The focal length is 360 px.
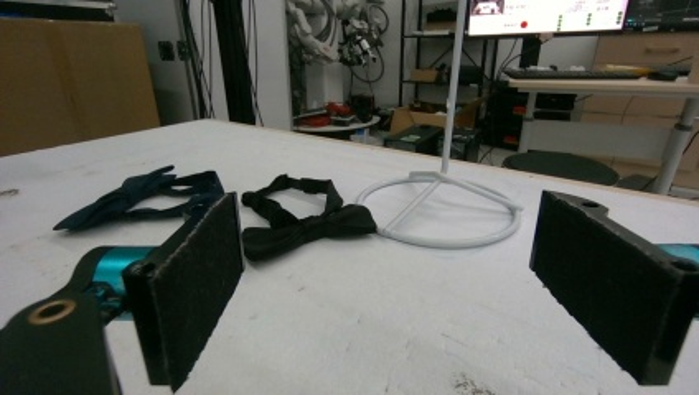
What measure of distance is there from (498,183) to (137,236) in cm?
33.1

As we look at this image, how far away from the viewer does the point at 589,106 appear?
6.442 feet

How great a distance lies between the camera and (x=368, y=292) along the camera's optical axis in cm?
21.0

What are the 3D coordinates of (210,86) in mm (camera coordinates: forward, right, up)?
(1516, -593, 469)

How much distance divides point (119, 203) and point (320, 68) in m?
2.92

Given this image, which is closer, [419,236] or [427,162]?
[419,236]

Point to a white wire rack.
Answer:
(442, 216)

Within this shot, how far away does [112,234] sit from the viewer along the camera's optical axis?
27.8 cm

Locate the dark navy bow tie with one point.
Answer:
(131, 198)

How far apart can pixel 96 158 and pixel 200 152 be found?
132mm

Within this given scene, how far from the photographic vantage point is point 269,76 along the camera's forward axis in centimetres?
250.5

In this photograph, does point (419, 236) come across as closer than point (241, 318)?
No

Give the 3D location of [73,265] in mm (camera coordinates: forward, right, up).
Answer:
(239, -186, -46)

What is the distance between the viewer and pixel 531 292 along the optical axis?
0.21 meters

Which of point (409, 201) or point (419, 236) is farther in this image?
point (409, 201)

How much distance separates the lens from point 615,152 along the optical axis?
1597 mm

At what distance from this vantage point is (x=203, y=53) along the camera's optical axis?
149.8cm

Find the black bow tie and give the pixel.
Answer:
(300,218)

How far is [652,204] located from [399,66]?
3.16 m

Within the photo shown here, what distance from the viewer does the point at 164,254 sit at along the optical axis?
0.213ft
